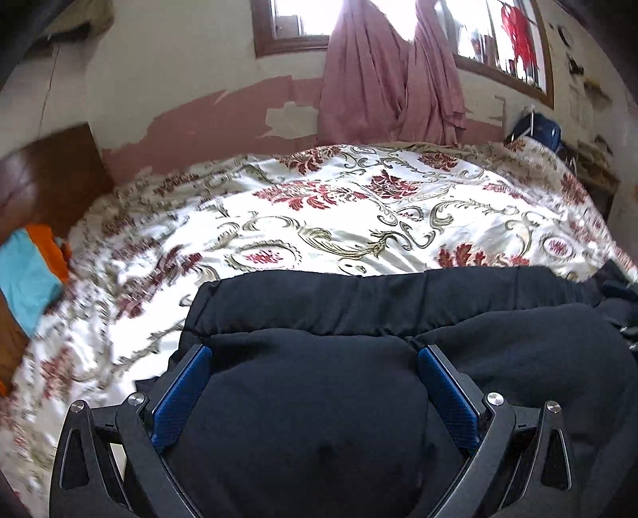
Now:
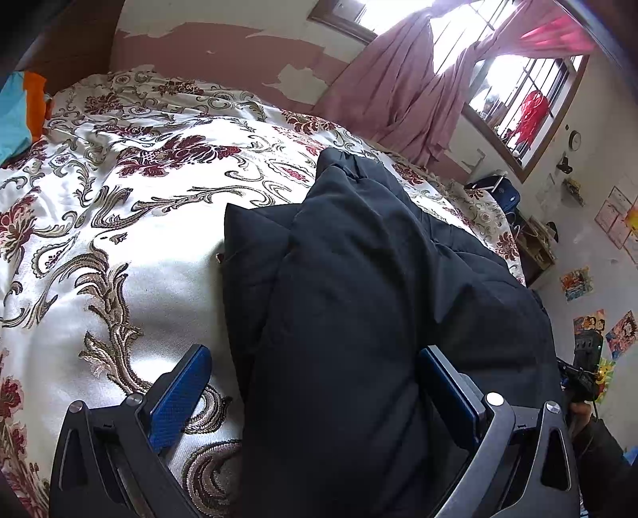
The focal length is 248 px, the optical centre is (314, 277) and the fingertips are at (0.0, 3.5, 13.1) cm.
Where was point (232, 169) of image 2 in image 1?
[187, 293]
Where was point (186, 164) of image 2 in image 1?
[157, 293]
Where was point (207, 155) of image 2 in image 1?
[173, 274]
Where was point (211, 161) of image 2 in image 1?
[176, 281]
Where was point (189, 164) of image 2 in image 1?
[160, 291]
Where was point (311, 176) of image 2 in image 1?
[285, 247]
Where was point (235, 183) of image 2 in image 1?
[183, 315]
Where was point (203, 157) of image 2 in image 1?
[171, 278]
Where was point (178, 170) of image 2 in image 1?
[150, 304]
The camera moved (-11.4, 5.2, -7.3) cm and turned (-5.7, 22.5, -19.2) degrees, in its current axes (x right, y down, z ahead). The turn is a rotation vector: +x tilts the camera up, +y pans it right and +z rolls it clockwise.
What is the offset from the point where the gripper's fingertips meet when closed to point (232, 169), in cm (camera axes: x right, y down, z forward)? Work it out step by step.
Same point in image 1: (187, 293)
Lens distortion: large, but it has little effect on this depth
Without the rotation = (187, 293) rotated by (5.7, -22.5, 19.2) degrees = (30, 190)
Shift in x = 30 - 232 = -202 px
Pixels from centre = 30 - 314 = -284 px
Depth = (focal length * move right - pixels from centre * move ahead) / shift = (248 * (-11.4) - (-284) * (-7.3)) / (-202) = (-2827.2 - 2073.2) / (-202) = -4900.4 / (-202) = 24.3 cm
Right of the camera: about -9.1 cm
Down from the camera: about -11.9 cm
Offset = (right, down, depth) - fingertips = (-9.1, -11.9, 24.3) - (0.0, 3.5, 13.1) = (-9.1, -15.4, 11.2) cm
Between the fingers? no
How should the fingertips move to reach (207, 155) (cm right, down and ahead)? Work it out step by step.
Same point in image 1: (173, 274)
Lens distortion: large, but it has little effect on this depth
Without the rotation = (173, 274) rotated by (5.7, -22.5, 19.2) degrees = (12, 155)
Shift in x = 12 - 207 = -195 px
Pixels from centre = 12 - 314 = -302 px
Depth = (focal length * move right - pixels from centre * move ahead) / shift = (248 * (-11.4) - (-302) * (-7.3)) / (-195) = (-2827.2 - 2204.6) / (-195) = -5031.8 / (-195) = 25.8 cm
Right of the camera: about -13.3 cm
Down from the camera: about -15.2 cm
Offset = (right, down, depth) - fingertips = (-13.3, -15.2, 25.8) - (0.0, 3.5, 13.1) = (-13.3, -18.7, 12.7) cm
Between the fingers? no
